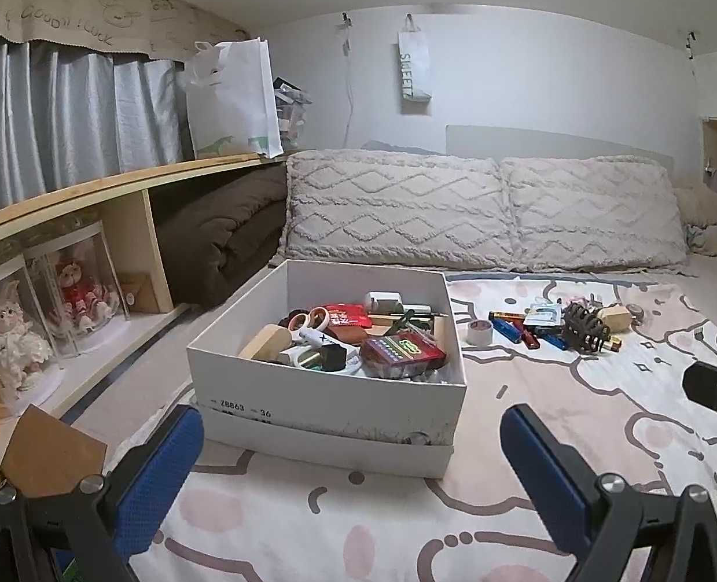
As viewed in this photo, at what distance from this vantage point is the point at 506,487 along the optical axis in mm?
281

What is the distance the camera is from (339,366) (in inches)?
15.26

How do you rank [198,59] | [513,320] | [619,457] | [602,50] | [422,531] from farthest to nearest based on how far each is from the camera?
[602,50]
[198,59]
[513,320]
[619,457]
[422,531]

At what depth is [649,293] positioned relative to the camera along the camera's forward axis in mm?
622

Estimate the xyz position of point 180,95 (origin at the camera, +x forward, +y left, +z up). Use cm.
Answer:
(92.5, 57.0, 64.5)

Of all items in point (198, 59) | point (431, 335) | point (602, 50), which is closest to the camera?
point (431, 335)

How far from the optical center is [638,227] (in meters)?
0.840

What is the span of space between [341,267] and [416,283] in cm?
12.3

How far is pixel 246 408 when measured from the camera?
0.316 m

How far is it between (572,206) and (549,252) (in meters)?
0.177

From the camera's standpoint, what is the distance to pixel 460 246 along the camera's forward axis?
2.968ft

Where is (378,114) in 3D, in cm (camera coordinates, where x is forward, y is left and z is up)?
(134.3, -8.5, 73.0)

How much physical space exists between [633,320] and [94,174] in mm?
1266

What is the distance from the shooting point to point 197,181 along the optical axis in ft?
2.751

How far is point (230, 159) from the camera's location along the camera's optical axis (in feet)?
2.653

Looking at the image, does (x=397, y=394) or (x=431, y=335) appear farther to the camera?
(x=431, y=335)

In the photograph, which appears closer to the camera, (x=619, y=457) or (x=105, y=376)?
(x=619, y=457)

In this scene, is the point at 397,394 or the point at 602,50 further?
the point at 602,50

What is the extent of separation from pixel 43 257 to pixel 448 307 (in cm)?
63.6

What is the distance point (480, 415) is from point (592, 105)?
1.482 m

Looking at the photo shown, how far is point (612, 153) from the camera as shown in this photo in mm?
1187

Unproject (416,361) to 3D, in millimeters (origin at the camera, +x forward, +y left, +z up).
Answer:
(377, -63, -76)

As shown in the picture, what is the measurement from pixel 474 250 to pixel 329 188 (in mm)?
427
